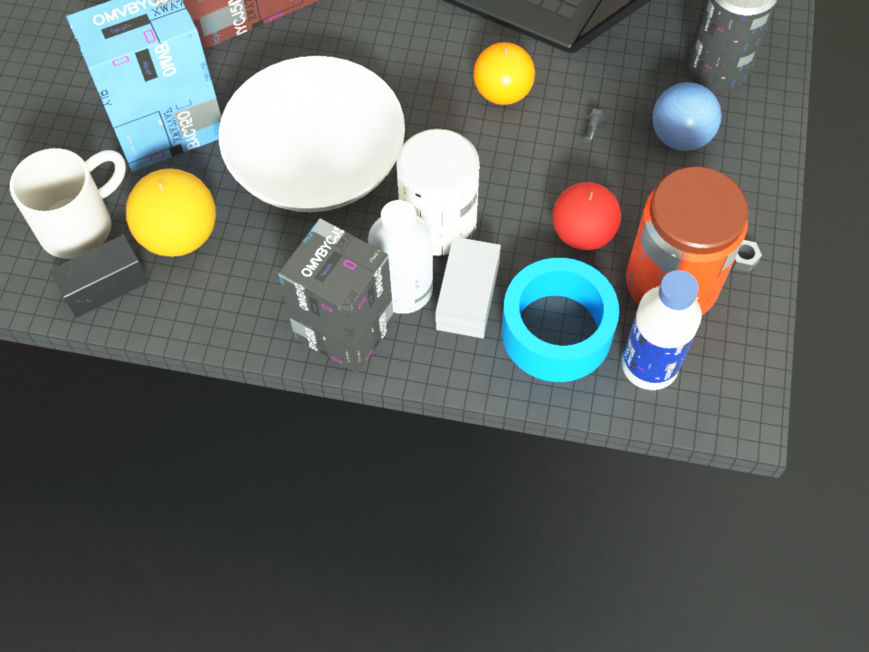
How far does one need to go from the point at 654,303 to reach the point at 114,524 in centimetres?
127.6

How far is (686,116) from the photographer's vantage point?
3.662ft

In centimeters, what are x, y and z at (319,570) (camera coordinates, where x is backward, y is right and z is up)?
(-190.9, -18.9, -40.2)

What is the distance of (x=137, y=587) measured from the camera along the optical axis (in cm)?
189.8

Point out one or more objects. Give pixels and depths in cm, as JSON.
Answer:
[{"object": "bowl", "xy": [311, 133], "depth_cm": 117.8}, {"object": "bottle", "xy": [663, 331], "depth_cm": 95.7}]

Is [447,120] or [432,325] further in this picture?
[447,120]

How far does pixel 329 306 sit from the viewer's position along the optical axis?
96.4 centimetres

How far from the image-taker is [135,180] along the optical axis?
115.8 cm

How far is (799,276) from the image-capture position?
2.151 m

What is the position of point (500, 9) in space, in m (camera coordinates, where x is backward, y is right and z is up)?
(-1.239, 0.070, 0.338)

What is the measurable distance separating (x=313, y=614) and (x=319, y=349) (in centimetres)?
93.2

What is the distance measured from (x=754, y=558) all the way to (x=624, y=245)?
98.0 centimetres

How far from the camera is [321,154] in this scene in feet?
3.827

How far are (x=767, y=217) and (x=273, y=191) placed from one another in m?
0.484

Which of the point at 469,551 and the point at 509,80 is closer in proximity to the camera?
the point at 509,80

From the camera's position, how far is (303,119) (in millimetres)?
1184

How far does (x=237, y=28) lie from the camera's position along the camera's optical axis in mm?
1232

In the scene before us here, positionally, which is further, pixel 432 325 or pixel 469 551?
pixel 469 551
